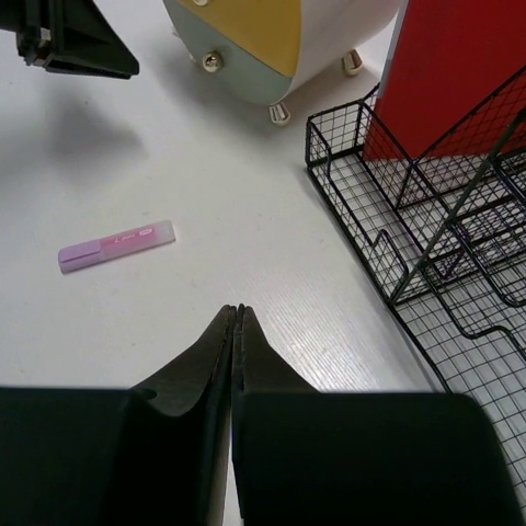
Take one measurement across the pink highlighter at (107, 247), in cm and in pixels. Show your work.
Physical size ≈ 11.6 cm
Endpoints: (58, 262), (172, 229)
Size in pixels = sqrt((172 - 58)^2 + (262 - 229)^2) = 119 px
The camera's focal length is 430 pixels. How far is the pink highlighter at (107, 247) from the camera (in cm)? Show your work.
Depth = focal length * physical size / size in pixels = 430 * 11.6 / 119 = 41.9 cm
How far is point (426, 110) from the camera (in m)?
0.406
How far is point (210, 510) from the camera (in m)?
0.076
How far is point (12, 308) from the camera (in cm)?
41.6
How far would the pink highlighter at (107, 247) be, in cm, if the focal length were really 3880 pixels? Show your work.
Depth = focal length * physical size / size in pixels = 3880 * 11.6 / 119 = 378.2 cm
